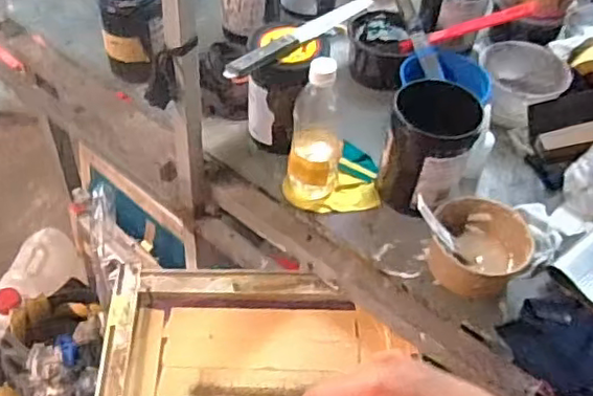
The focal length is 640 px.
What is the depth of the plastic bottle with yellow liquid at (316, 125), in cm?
83.8
